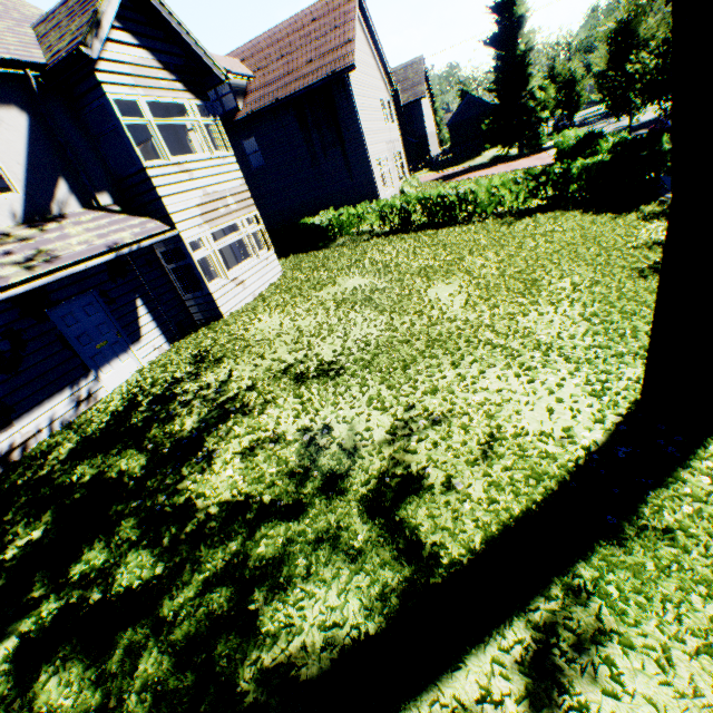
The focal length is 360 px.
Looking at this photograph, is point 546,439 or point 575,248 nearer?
point 546,439

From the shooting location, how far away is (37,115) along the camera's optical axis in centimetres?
806

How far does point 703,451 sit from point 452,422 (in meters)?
2.78

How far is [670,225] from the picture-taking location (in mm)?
3658

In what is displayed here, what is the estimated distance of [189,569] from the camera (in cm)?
398

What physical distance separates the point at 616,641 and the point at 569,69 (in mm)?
45217

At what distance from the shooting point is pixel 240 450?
18.3ft

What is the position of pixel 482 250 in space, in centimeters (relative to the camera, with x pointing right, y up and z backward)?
(416, 350, -1173)

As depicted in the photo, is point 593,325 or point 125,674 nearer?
point 125,674

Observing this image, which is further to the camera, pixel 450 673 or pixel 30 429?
pixel 30 429

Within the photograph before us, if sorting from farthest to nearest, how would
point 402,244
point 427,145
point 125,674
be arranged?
point 427,145
point 402,244
point 125,674

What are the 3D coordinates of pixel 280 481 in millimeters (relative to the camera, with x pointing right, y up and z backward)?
(-1034, -1697, -4828)

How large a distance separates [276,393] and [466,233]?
10845mm

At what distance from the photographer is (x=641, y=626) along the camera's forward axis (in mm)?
2797

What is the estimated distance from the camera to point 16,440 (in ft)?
23.1

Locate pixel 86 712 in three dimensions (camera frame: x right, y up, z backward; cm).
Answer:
(-227, -299, -299)

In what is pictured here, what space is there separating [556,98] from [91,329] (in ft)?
144

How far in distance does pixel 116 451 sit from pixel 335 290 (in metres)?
7.41

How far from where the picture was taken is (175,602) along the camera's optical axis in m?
3.62

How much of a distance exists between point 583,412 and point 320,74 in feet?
67.4

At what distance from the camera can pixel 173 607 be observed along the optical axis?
144 inches

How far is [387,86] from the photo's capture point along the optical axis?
25.2m

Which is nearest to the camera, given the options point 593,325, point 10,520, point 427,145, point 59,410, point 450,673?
point 450,673
